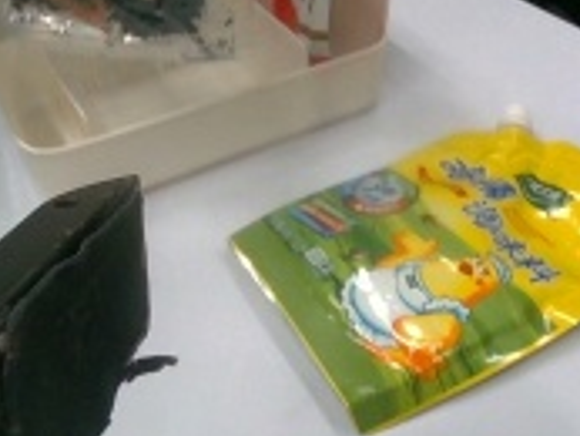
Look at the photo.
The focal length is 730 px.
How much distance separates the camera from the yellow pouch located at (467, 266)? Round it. Somewhere near 33 cm.
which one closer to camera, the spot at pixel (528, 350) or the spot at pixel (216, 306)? The spot at pixel (528, 350) is nearer the lens.
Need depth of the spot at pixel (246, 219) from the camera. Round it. Looks like 40 cm.
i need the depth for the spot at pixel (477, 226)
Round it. Around 35 cm.
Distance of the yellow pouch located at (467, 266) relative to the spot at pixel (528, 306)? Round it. Around 3 cm, point to point.
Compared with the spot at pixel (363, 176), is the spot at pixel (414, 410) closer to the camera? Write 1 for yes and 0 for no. 1
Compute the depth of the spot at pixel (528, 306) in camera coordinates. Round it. 32 cm, roughly.
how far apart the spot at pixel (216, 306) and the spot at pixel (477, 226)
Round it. ~13 cm
